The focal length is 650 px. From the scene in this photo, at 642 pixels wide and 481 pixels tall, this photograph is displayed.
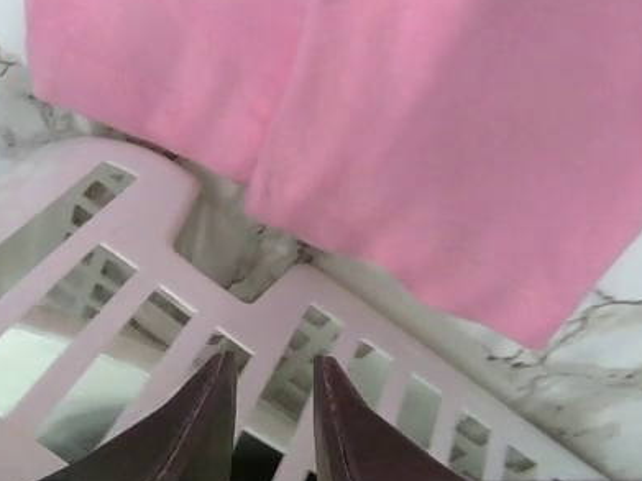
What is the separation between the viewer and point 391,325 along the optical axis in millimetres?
249

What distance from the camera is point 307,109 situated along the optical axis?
21.7 centimetres

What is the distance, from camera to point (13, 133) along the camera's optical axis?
283 millimetres

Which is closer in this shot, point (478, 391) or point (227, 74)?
point (227, 74)

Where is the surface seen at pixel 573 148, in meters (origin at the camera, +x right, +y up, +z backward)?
(0.074, 0.027, -0.192)

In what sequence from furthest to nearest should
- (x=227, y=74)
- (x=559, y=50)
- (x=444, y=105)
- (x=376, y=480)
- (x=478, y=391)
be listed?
(x=478, y=391)
(x=227, y=74)
(x=444, y=105)
(x=559, y=50)
(x=376, y=480)

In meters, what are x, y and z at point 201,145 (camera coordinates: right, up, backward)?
(-0.043, 0.034, -0.233)

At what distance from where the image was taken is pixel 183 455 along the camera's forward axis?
3.42 inches

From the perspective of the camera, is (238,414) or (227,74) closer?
(238,414)

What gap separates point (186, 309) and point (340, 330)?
6.4 cm

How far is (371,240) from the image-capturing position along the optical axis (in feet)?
0.789

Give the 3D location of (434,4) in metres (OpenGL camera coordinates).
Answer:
(0.031, 0.065, -0.184)

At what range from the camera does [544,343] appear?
23.0 centimetres

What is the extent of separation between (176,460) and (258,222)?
17.8 centimetres

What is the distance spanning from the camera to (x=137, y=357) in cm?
19.6

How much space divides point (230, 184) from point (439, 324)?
0.323 feet

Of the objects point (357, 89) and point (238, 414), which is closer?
point (238, 414)

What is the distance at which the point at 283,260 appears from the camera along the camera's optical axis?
0.872 feet

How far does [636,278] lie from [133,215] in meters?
0.164

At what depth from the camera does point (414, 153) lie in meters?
0.213

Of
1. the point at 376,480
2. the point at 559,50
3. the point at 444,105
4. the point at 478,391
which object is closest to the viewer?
the point at 376,480

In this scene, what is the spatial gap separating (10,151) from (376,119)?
178mm

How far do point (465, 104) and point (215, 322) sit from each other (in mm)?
101
